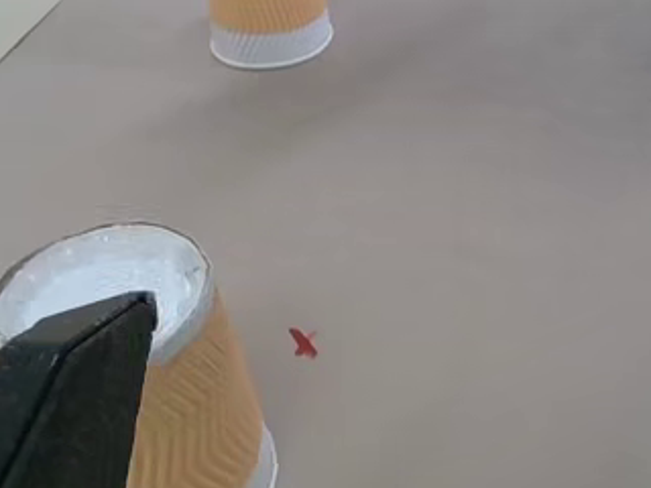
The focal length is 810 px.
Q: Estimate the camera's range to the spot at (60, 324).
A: 8.8 centimeters
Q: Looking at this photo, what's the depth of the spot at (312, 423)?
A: 26.4 centimeters
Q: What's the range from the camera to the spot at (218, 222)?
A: 34.6 centimeters
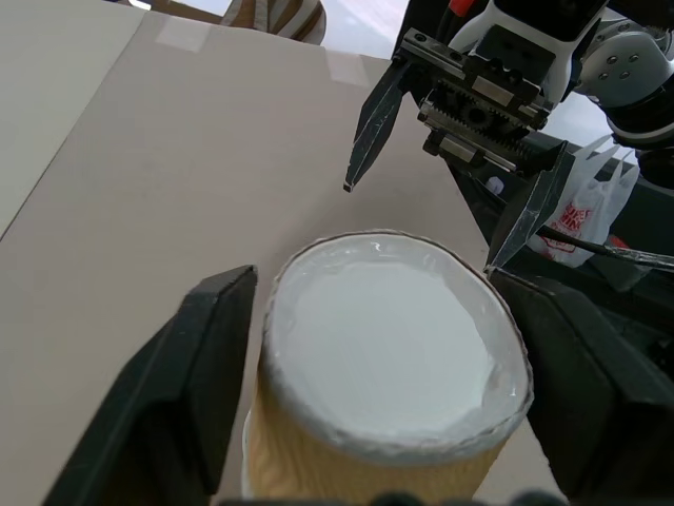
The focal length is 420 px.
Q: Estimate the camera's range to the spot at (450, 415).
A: 7.0 centimeters
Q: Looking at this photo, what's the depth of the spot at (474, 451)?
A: 6.8 centimeters
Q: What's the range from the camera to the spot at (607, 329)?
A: 6.7 centimeters
